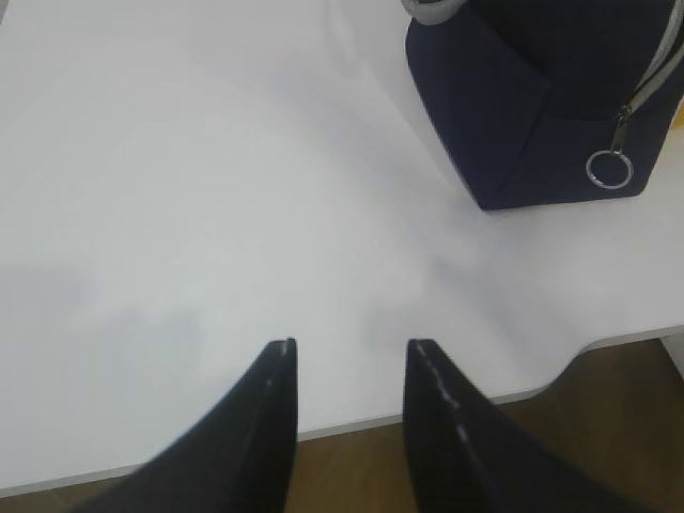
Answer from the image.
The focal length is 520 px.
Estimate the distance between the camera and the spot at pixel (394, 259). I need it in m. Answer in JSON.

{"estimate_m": 0.319}

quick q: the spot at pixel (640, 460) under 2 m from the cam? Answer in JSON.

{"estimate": true}

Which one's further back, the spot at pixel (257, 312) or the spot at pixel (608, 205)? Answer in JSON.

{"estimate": "spot at pixel (608, 205)"}

